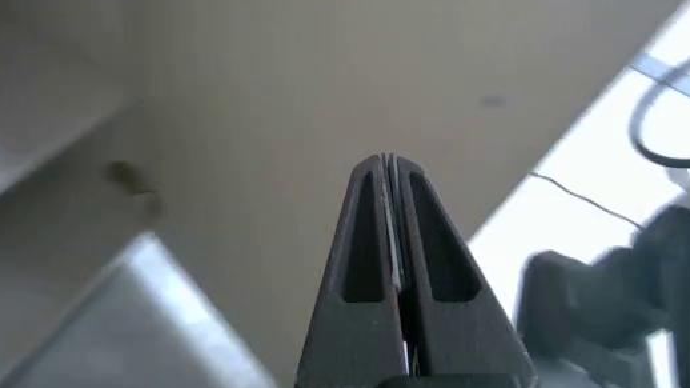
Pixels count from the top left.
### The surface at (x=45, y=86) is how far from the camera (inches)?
19.1

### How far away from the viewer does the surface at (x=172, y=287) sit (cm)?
79.5

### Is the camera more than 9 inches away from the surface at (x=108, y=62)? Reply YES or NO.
YES

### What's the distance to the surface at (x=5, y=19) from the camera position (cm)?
52.1

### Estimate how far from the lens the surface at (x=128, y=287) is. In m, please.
0.763

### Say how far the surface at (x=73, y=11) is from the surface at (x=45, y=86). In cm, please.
8.9

